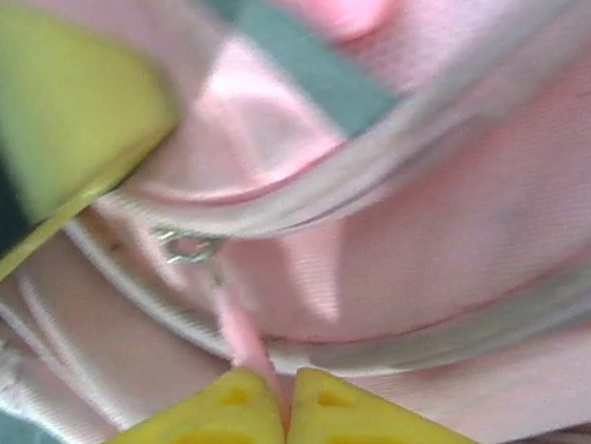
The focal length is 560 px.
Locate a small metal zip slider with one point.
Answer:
(187,246)

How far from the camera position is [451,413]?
118 millimetres

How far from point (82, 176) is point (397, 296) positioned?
65mm

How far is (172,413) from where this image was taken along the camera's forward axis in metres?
0.077

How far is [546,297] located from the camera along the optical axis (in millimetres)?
107

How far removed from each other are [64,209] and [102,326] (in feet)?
0.197

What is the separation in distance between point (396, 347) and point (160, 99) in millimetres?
69

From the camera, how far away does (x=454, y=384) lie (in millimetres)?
117

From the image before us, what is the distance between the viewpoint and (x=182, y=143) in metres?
0.110

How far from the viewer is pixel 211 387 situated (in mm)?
83

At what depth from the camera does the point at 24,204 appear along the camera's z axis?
0.084 m

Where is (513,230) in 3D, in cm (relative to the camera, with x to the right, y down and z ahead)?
(4.2, 0.2, 10.7)

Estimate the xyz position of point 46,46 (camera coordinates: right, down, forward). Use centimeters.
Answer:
(-4.1, -2.9, 9.0)

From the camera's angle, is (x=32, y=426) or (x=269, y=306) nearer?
(x=269, y=306)

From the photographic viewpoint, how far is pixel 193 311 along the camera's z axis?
0.425 feet

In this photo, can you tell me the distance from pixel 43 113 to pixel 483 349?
9.2 cm

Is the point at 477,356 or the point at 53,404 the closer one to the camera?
the point at 477,356
